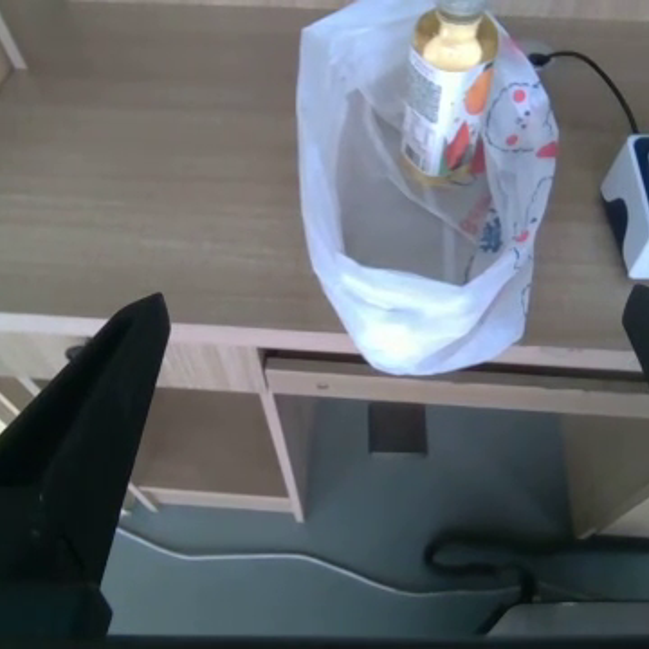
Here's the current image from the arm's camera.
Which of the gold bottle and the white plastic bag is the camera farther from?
gold bottle
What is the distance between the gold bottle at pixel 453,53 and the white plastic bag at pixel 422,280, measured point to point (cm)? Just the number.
20.2
